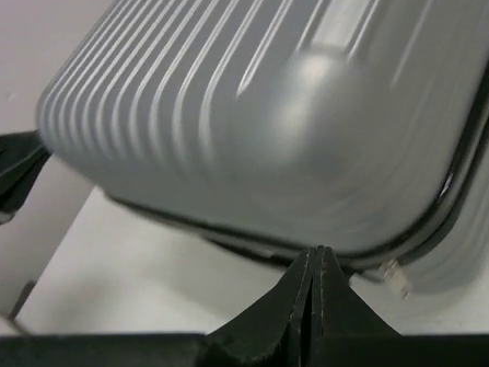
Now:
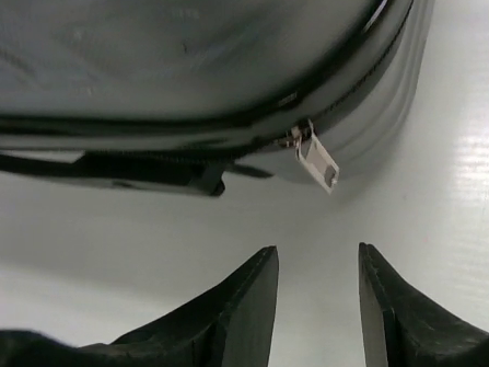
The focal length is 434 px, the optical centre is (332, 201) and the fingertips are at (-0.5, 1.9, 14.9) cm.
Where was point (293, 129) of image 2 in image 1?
[387, 262]
